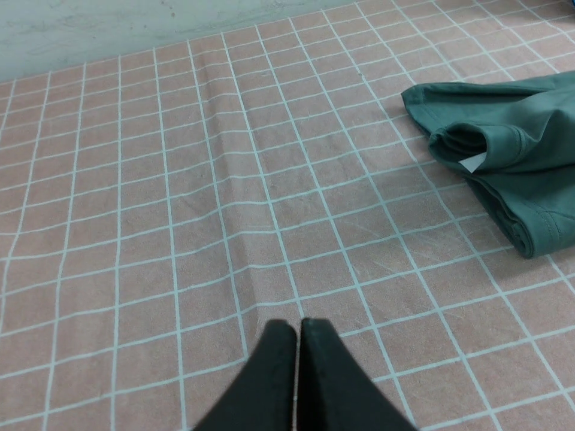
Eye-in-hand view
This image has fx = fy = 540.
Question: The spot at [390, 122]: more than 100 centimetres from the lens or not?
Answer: No.

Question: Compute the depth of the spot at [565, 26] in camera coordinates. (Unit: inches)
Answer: 25.6 inches.

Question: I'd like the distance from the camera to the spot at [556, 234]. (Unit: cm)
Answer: 39.6 centimetres.

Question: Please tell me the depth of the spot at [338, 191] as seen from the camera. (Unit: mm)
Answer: 497 millimetres.

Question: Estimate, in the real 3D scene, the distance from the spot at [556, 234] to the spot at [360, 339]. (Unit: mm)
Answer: 162 millimetres.

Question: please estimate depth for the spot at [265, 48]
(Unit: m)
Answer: 0.715 metres.

